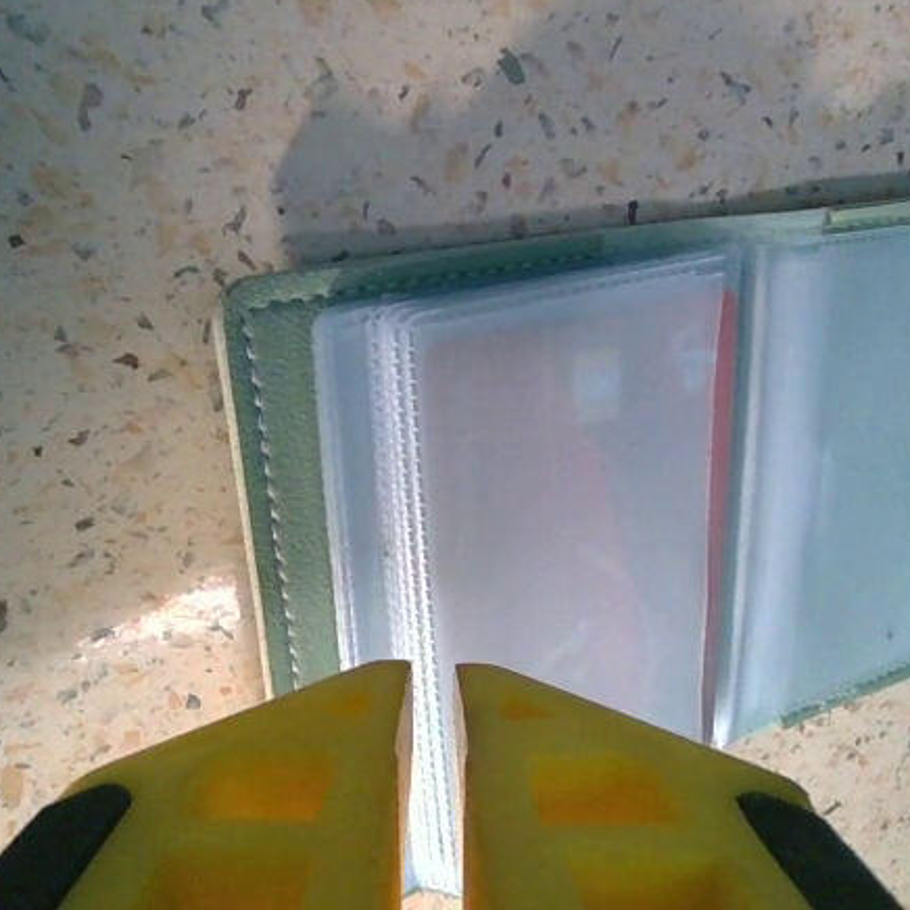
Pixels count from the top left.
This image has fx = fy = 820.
Question: Were the green folder at <266, 514> exchanged with an item placed at the very middle of the picture, in which direction, right or left, would the green folder at <266, 514> be carried?
Answer: right

Question: If the reddish card at <589, 504> started tipping sideways toward the green folder at <266, 514>, which side of the reddish card at <589, 504>, left or right as the camera sees it, would need a brace?
Answer: left

